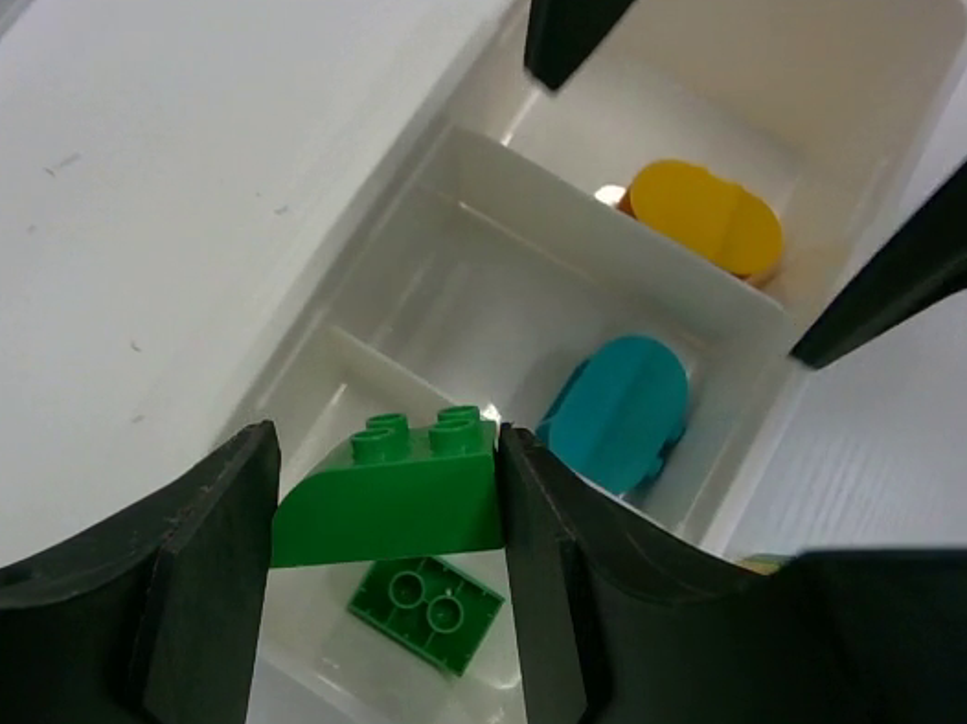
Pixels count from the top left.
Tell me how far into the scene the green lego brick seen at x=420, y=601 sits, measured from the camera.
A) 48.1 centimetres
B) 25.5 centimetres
B) 25.5 centimetres
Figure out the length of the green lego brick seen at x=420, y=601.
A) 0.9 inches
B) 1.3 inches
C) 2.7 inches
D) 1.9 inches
D) 1.9 inches
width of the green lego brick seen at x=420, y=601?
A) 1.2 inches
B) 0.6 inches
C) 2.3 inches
A) 1.2 inches
